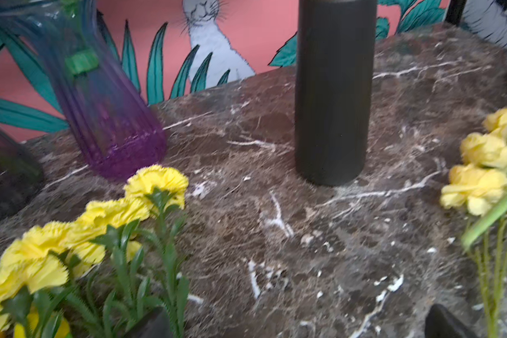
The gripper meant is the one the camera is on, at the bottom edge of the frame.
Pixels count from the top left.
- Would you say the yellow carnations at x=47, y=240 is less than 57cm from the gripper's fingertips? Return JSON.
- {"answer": true}
